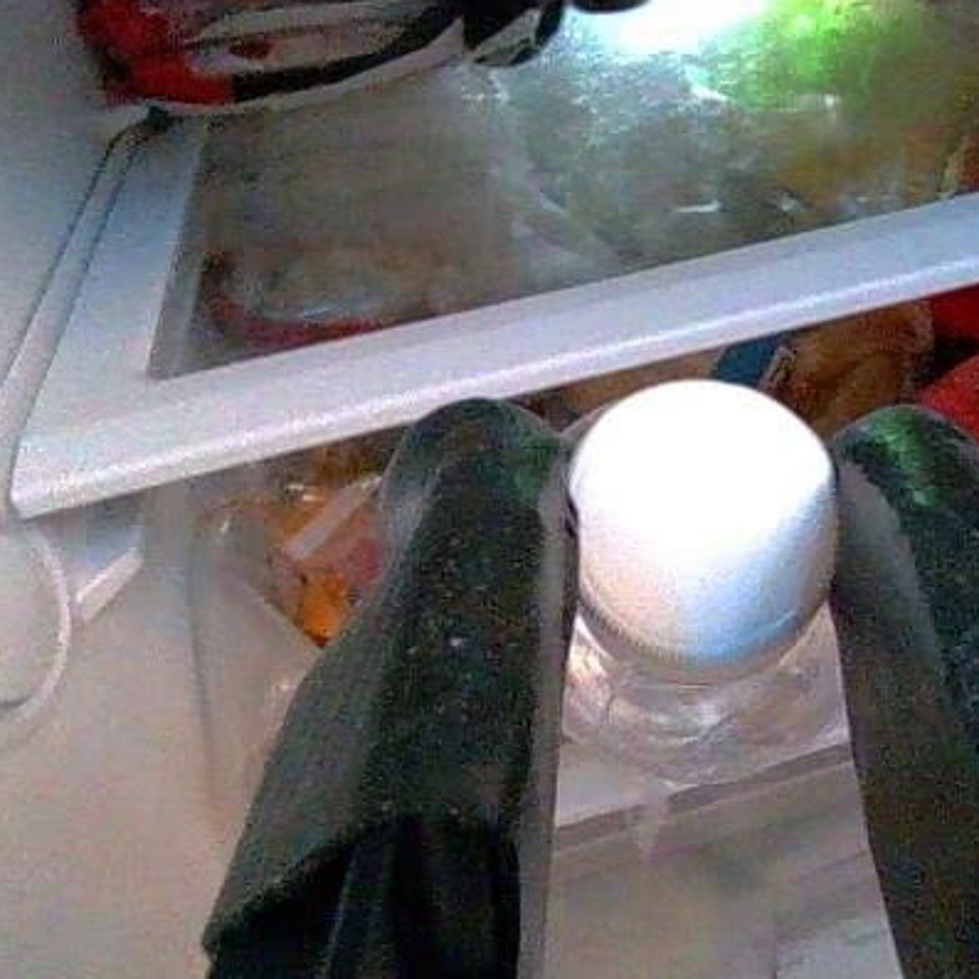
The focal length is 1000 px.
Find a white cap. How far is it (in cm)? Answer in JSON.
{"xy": [699, 482], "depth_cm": 9.2}
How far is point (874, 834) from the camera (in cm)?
8.4
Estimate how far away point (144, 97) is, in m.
0.388
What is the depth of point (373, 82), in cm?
40.6
